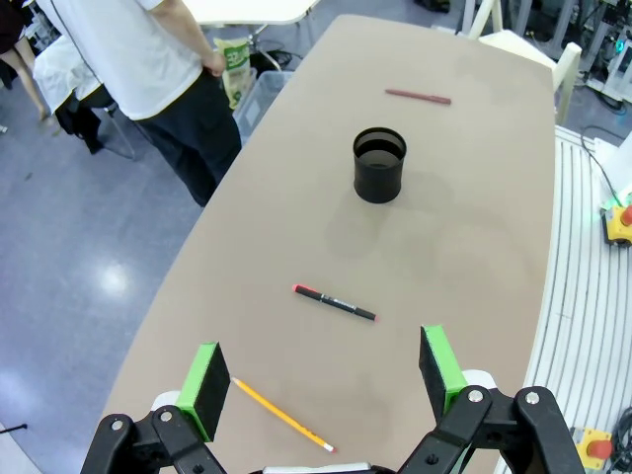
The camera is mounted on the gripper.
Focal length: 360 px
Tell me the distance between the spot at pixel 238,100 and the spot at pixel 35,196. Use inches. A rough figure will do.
68 inches.
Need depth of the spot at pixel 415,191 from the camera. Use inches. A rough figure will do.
24 inches.
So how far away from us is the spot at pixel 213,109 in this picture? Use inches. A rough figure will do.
43 inches.
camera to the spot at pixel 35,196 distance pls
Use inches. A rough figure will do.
82 inches.
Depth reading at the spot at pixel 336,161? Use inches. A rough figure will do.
25 inches.
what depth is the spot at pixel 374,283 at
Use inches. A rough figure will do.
21 inches.
